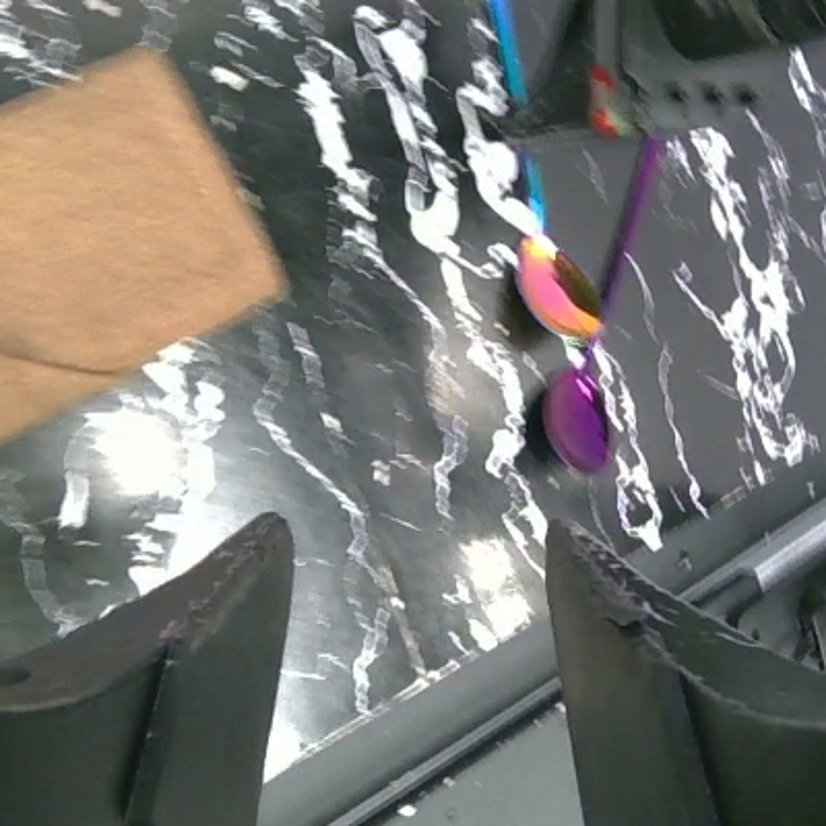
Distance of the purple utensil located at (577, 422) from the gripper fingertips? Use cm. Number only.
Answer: 23.0
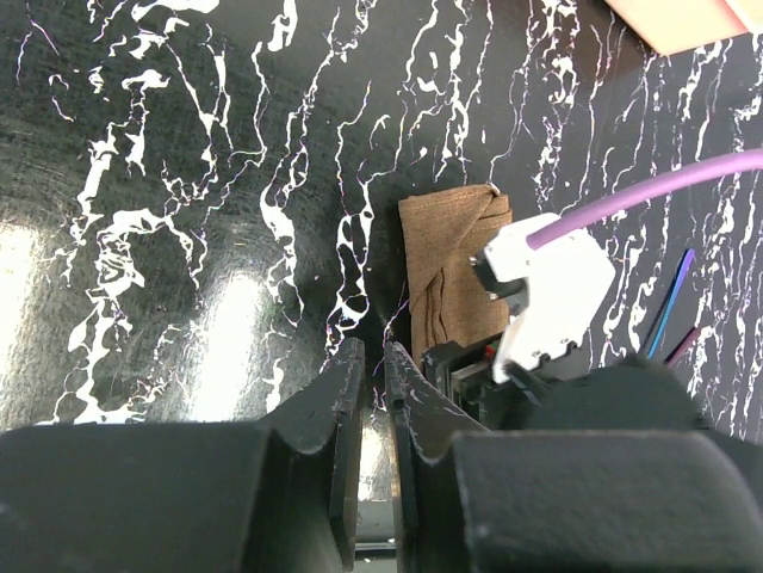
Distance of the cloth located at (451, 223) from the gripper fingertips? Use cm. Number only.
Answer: 20.1
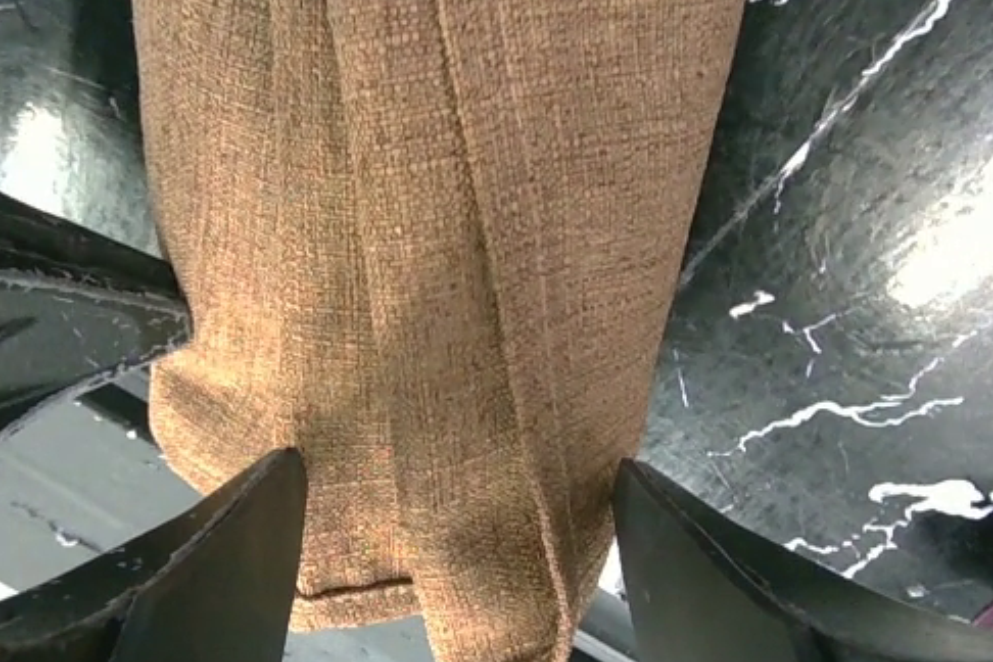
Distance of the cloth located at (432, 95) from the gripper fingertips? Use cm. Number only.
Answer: 7.1
